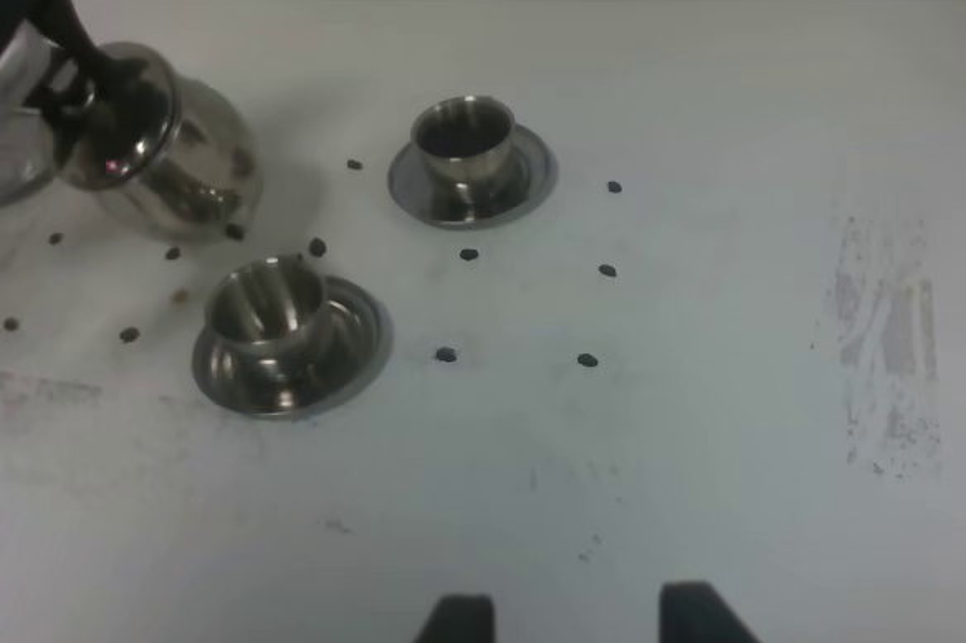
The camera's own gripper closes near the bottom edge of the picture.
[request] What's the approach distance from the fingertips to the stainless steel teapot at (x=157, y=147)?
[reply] 34.6 cm
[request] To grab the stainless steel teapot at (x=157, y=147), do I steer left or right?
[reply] Left
